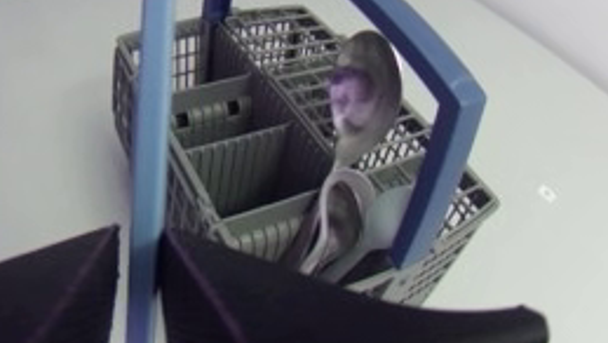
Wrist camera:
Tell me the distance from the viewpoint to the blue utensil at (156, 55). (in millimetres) 88
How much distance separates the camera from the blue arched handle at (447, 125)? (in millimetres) 195
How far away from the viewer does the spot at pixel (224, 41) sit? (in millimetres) 350
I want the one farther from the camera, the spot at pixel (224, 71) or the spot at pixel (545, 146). spot at pixel (545, 146)
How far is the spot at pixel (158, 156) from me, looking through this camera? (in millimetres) 94
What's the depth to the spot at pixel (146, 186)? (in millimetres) 95
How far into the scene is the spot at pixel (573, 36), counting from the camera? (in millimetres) 668
